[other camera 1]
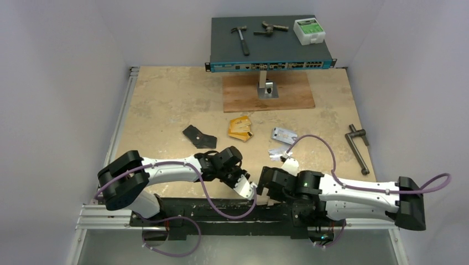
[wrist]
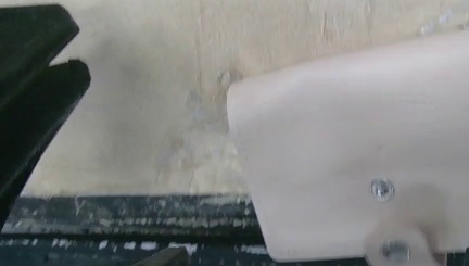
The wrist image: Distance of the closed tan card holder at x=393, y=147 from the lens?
15.5 cm
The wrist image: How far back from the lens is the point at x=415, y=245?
15.0 cm
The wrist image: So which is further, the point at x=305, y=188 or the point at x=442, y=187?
the point at x=305, y=188
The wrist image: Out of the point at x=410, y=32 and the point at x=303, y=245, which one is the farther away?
the point at x=303, y=245
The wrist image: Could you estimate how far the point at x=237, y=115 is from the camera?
18.2 cm
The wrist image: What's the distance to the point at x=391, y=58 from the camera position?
14.9 cm
